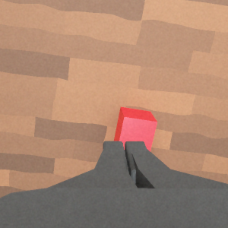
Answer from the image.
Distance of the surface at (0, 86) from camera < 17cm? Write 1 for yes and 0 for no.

0

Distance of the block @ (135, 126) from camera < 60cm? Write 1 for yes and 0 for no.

1

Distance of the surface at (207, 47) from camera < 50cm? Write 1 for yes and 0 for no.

1

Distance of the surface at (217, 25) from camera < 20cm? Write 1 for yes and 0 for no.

0

